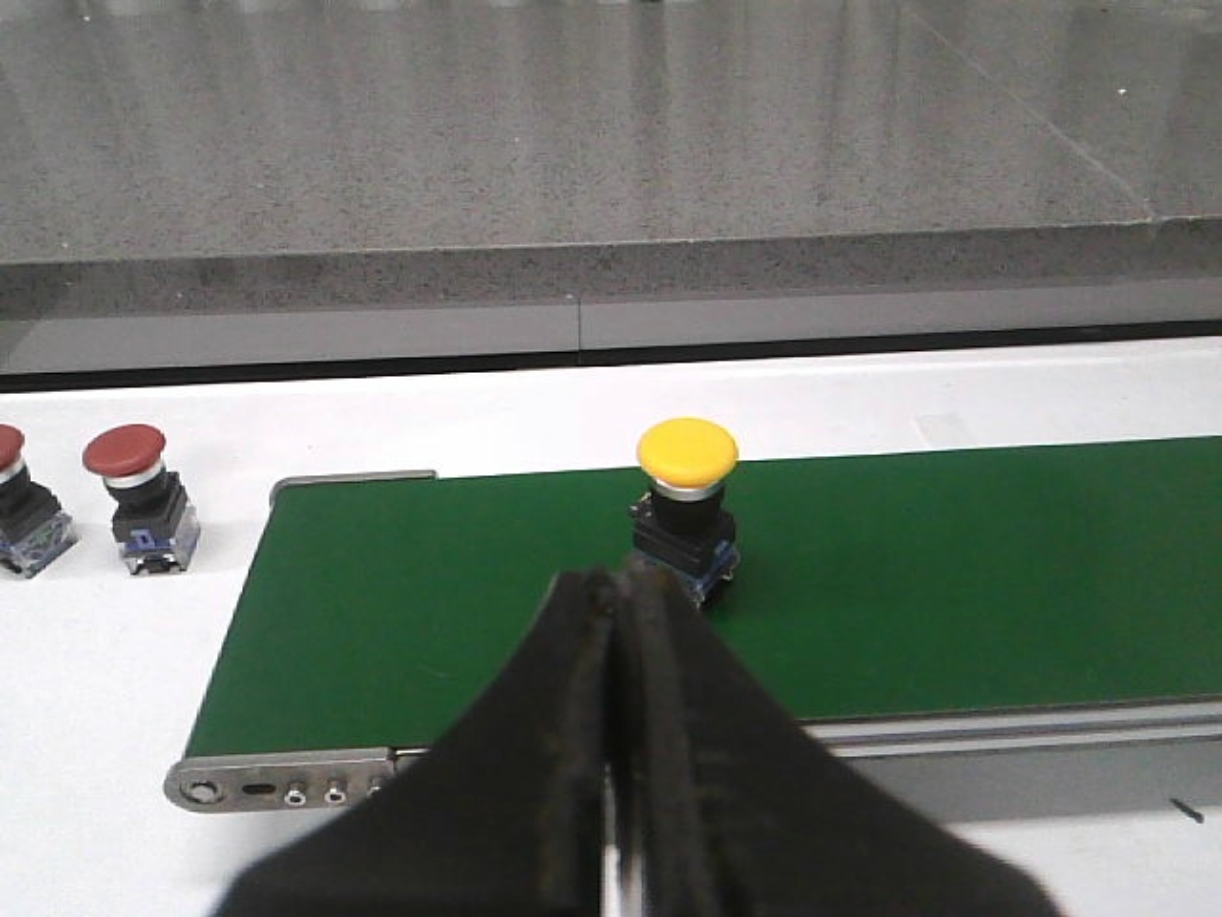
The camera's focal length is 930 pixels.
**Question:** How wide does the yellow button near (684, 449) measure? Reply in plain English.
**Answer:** The yellow button near (684, 449): about 37 mm.

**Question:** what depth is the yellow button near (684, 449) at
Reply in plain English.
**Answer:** The depth is 351 mm.

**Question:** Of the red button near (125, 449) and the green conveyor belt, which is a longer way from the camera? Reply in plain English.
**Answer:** It's the red button.

